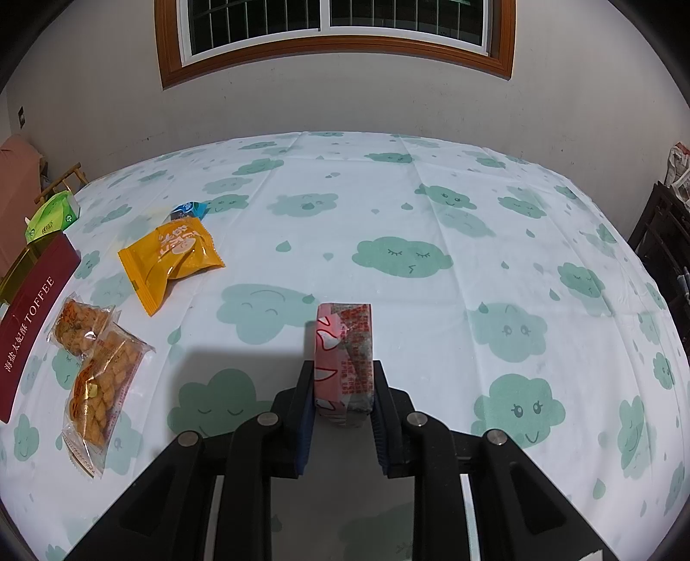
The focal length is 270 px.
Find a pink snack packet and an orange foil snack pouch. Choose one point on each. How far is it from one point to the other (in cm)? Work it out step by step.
Pink snack packet: at (343, 357), depth ≈ 10.4 cm
Orange foil snack pouch: at (180, 248), depth ≈ 16.3 cm
Difference in the image plane ≈ 13.0 cm
Depth difference = 16.3 - 10.4 = 5.9 cm
Straight-line distance = √(difference in the image plane² + depth difference²) = √(13.0² + 5.9²) = 14.3 cm
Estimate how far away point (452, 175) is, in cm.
29.3
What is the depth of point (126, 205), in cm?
28.8
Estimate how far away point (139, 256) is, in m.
0.16
